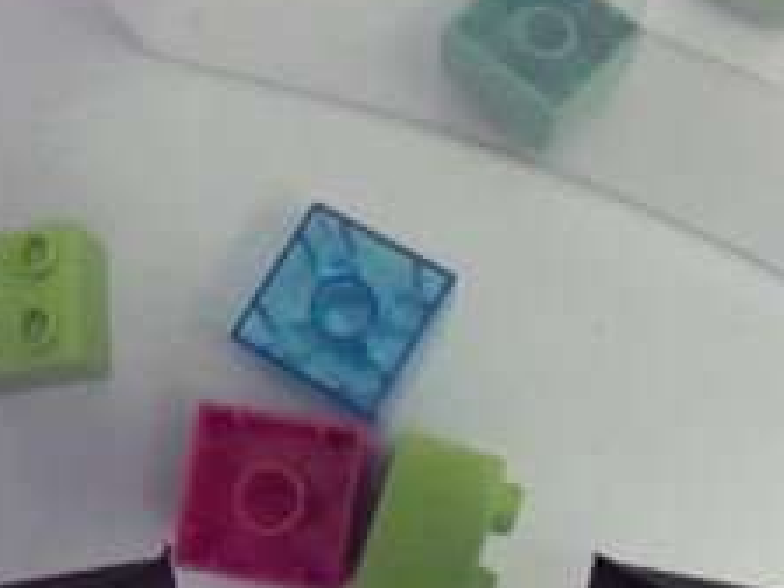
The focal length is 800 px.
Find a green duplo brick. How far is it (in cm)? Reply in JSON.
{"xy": [449, 498], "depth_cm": 13.2}
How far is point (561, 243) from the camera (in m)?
0.172
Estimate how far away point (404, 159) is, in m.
0.177
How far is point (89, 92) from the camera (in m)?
0.185
